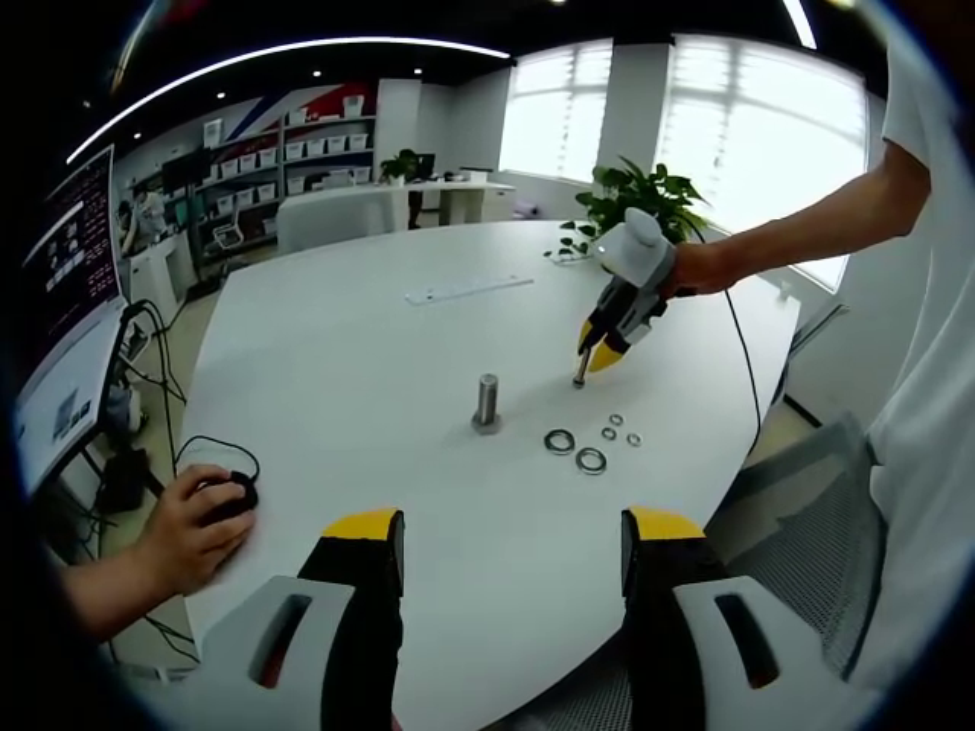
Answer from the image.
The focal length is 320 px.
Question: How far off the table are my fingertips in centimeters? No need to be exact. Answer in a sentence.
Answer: To bring its tips level with the table, the hand must descend 16 centimeters.

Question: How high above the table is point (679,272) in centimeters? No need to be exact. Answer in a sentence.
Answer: Point (679,272) is 19 centimeters above the table.

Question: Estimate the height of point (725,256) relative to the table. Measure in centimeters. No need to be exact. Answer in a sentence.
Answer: Measured up from the table, point (725,256) is at 23 centimeters.

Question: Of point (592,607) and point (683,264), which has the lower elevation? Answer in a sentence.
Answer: The one that's lower is point (592,607).

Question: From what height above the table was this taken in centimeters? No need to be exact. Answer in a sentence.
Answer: The camera is 27 centimeters above the table.

